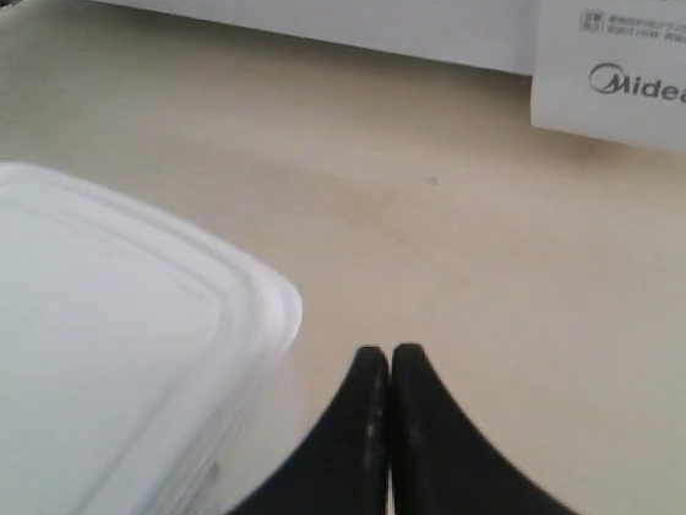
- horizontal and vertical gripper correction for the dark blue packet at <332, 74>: Not in view
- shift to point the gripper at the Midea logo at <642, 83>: Right: 9cm, then up: 4cm
